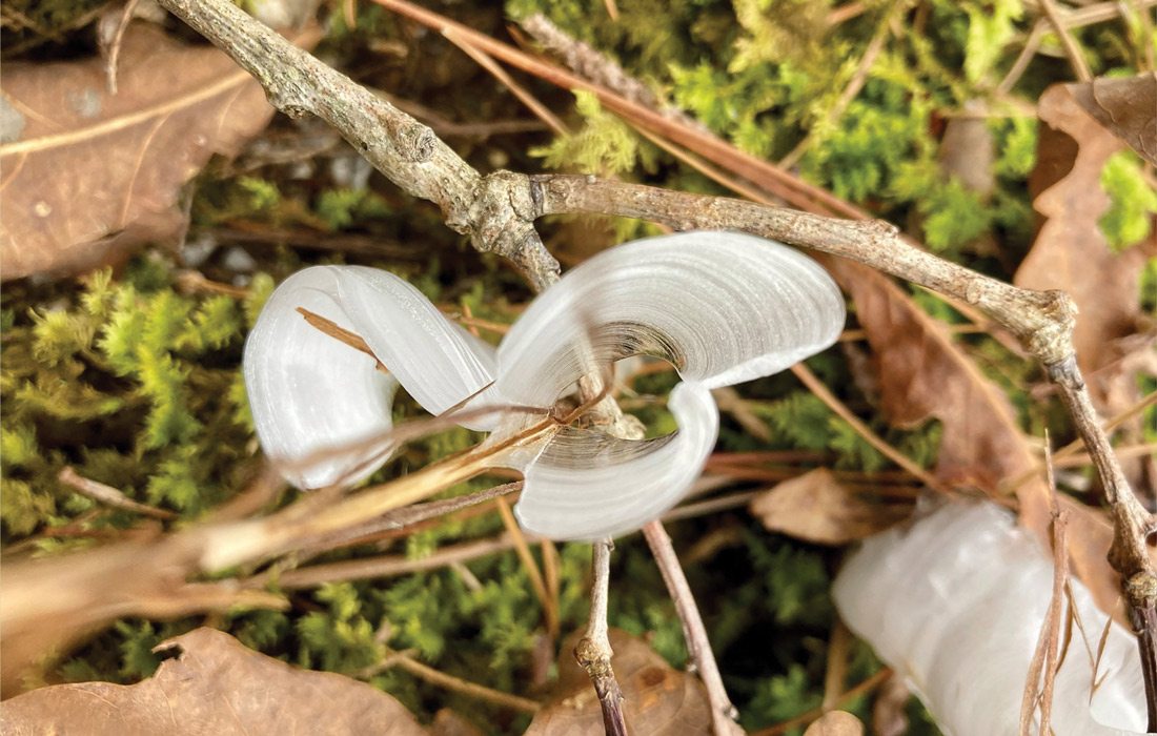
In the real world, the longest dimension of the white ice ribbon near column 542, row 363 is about 6.6 cm.
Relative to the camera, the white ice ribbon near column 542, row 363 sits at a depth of 12.9 cm.
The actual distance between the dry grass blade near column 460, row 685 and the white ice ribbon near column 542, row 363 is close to 6.8 cm.
